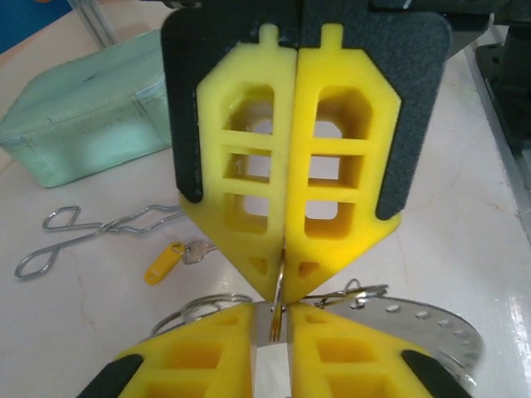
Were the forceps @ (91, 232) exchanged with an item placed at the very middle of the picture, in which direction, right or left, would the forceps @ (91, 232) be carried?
right
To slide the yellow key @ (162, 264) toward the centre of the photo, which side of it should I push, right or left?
left
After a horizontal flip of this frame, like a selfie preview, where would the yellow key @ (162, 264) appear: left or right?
right
